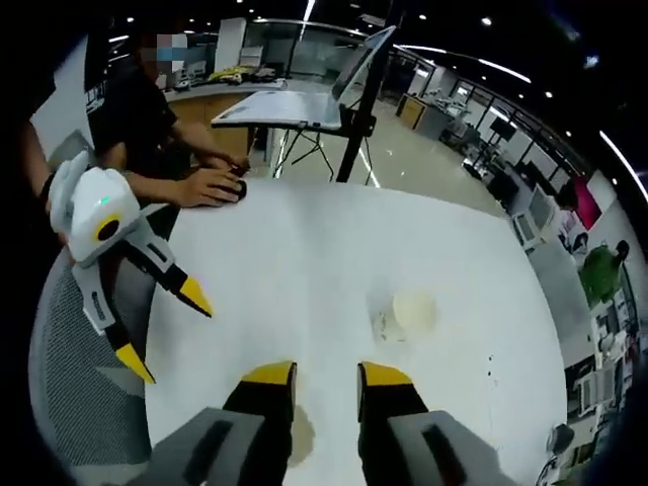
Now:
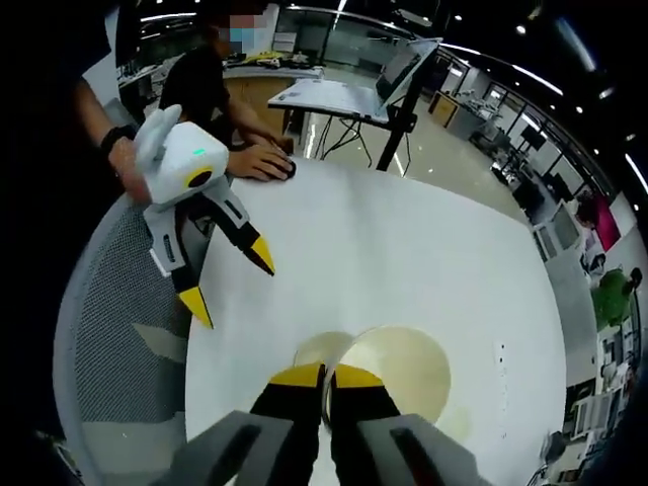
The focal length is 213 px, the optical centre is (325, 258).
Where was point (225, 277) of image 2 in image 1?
[176, 315]
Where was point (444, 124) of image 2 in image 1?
[413, 125]
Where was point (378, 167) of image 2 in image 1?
[338, 178]
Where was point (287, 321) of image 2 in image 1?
[240, 358]
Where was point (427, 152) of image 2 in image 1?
[396, 156]
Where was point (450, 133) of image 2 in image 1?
[418, 134]
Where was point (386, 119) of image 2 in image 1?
[338, 125]
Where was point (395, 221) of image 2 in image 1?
[356, 234]
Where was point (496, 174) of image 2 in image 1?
[468, 170]
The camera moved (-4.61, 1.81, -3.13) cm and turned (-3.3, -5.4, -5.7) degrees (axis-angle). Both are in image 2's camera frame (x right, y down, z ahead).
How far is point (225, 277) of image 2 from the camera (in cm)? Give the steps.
Same point in image 1: (176, 315)
Lens distortion: too large to triangulate
Estimated depth: about 30.4 cm
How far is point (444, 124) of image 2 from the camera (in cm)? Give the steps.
Same point in image 1: (413, 125)
Lens distortion: too large to triangulate
Estimated depth: about 302.5 cm
